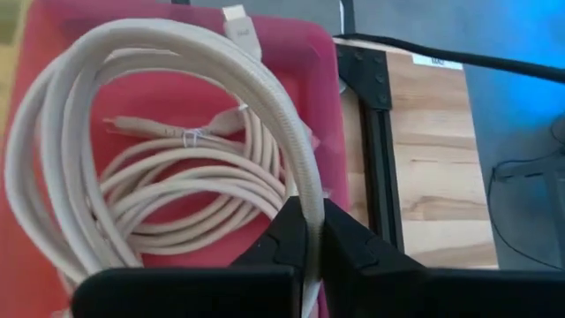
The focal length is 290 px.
> Depth reading at pixel (x=167, y=114)? Answer in m. A rough figure will do. Format: JSON
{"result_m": 0.22}
> distance camera pixel (x=501, y=103)
Answer in m. A rough figure will do. Format: JSON
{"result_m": 1.46}
> At what distance from the camera does pixel (x=511, y=44) appear? Answer in m. A rough figure will do. Format: JSON
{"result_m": 1.65}
> What's the depth to pixel (x=5, y=26)? Answer in m. A rough figure will do. Format: JSON
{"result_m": 0.18}
> Checking: how far is pixel (x=96, y=145) from my camera right now? Answer in m. A rough figure will do. Format: JSON
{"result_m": 0.21}
> Depth of pixel (x=225, y=150) from the viewer? Answer in m. A rough figure will do. Format: JSON
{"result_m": 0.20}
> Say the depth of pixel (x=527, y=152). Answer in m. A rough figure will do. Format: JSON
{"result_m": 1.42}
